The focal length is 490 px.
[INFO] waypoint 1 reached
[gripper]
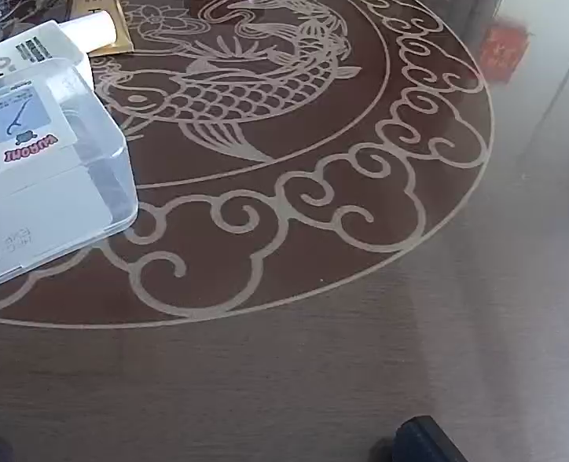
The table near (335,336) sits 135 mm from the camera.
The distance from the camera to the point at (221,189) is 162 mm.
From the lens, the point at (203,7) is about 243 mm away.
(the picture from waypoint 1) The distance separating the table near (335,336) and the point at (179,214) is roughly 62 mm.
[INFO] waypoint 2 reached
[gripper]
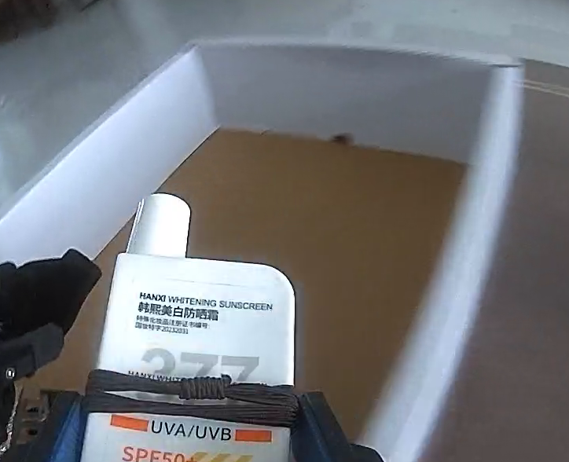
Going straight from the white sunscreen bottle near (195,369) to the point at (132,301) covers 25 mm.
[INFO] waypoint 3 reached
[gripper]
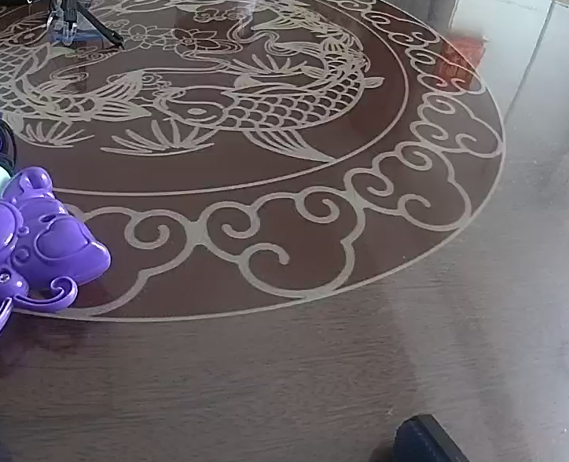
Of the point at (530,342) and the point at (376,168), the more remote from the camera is the point at (376,168).
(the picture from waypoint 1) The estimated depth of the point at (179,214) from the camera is 152 mm.
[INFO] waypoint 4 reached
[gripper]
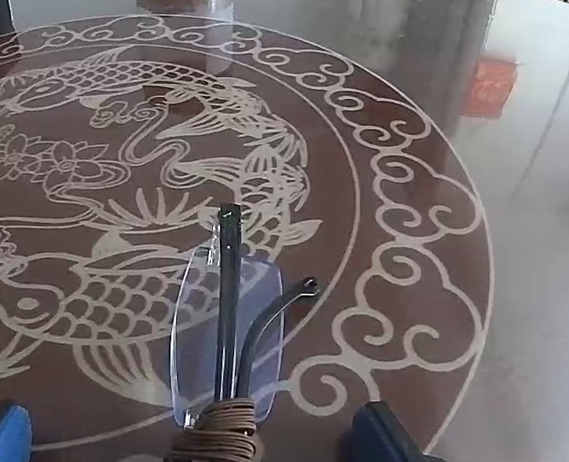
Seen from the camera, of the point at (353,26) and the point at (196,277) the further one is the point at (353,26).
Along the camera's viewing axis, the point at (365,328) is 149 mm out.
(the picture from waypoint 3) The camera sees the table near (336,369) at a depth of 132 mm.
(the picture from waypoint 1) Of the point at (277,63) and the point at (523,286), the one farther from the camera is the point at (277,63).
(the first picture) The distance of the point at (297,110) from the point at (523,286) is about 110 mm.
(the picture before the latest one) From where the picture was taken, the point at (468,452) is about 120 mm away.
